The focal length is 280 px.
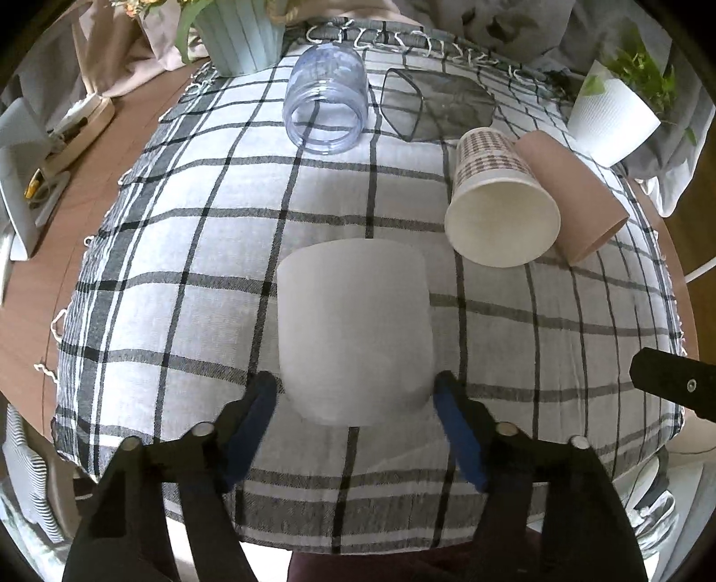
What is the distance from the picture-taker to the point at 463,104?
0.174 metres

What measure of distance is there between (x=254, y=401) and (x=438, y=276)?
0.128 metres

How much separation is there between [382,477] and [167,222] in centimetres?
22.3

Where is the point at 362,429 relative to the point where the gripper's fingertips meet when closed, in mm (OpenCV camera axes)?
(4, 31, 4)

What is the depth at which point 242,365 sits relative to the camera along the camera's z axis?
14.0cm

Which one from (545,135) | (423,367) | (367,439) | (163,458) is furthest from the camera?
(545,135)

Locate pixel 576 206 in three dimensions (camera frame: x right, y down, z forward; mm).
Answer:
(159, -70, 140)

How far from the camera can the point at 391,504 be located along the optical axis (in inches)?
4.73

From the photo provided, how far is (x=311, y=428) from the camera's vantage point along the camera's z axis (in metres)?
0.132

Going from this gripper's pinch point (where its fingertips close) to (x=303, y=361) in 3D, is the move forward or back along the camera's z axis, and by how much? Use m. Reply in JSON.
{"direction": "back", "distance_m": 0.036}

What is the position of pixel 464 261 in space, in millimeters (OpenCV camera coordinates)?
(73, -28, 171)

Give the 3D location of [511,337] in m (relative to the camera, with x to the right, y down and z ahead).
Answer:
(0.101, 0.022, 0.156)

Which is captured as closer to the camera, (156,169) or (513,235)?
(513,235)

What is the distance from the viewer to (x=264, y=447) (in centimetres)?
12.7

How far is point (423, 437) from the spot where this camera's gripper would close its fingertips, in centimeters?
5.4

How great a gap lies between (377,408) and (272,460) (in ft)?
0.252

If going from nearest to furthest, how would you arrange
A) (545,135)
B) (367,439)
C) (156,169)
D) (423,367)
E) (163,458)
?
1. (163,458)
2. (423,367)
3. (367,439)
4. (545,135)
5. (156,169)

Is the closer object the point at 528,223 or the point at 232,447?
the point at 232,447

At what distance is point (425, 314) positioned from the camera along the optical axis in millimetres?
105

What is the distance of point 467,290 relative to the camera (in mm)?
164

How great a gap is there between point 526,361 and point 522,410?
0.032 m

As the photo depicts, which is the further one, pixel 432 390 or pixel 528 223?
pixel 528 223

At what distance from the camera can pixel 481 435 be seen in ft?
0.231

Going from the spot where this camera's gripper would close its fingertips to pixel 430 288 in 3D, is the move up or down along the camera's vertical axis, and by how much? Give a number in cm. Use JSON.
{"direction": "up", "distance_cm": 4.4}

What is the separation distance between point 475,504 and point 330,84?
0.931ft

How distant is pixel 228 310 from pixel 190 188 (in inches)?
4.51

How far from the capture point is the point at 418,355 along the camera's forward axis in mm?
98
